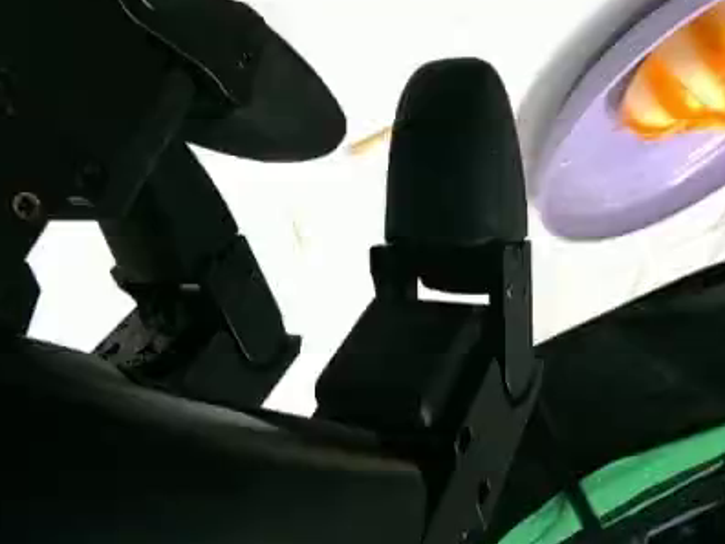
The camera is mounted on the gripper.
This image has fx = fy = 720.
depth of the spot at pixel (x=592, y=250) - 19.7 inches
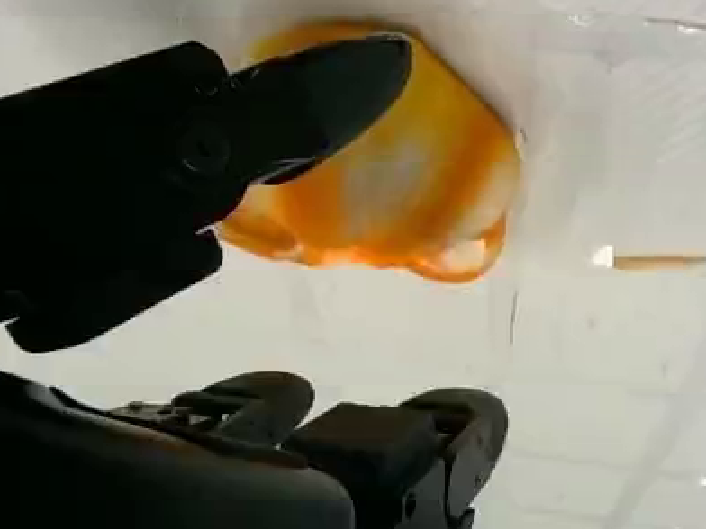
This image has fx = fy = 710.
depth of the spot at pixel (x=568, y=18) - 7.3 inches
